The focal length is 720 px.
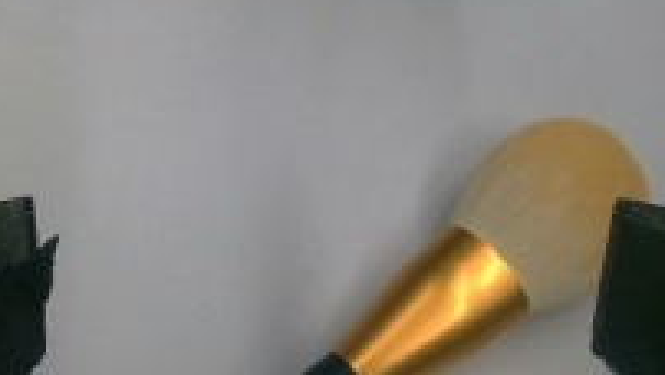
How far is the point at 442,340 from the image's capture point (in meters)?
0.179

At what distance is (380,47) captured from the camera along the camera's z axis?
23.6cm

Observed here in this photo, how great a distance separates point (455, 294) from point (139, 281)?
8.5 cm

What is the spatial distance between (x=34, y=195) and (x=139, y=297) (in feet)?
0.149

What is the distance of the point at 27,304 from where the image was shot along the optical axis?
88 mm

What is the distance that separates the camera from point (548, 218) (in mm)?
180

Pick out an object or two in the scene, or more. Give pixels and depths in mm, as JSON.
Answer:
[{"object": "brush", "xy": [416, 314], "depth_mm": 178}]

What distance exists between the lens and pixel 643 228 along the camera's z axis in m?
0.091

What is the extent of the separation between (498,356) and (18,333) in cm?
14.3

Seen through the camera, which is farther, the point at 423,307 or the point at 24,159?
the point at 24,159

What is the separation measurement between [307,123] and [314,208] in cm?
2.9

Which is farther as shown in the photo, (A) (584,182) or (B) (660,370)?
(A) (584,182)

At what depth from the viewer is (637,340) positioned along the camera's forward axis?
93 mm

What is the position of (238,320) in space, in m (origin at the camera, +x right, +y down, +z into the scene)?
(-0.026, 0.037, 0.194)

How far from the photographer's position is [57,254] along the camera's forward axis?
0.644 feet

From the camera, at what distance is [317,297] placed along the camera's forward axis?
0.199 meters

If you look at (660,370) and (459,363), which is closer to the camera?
(660,370)

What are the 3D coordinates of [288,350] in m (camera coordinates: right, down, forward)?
(-0.012, 0.044, 0.192)
